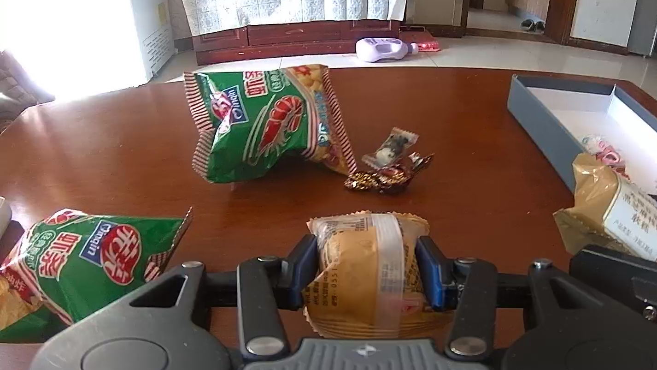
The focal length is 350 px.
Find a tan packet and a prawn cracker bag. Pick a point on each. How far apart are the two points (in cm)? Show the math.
Tan packet: at (613, 214), depth ≈ 9.9 cm
Prawn cracker bag: at (252, 118), depth ≈ 24.5 cm
Gap in the image plane ≈ 18.1 cm
Depth gap = 24.5 − 9.9 = 14.6 cm
Distance = √(gap in the image plane² + depth gap²) = √(18.1² + 14.6²) = 23.3 cm
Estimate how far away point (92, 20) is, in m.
1.272
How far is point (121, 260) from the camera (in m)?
0.140
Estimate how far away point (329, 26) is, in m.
1.782
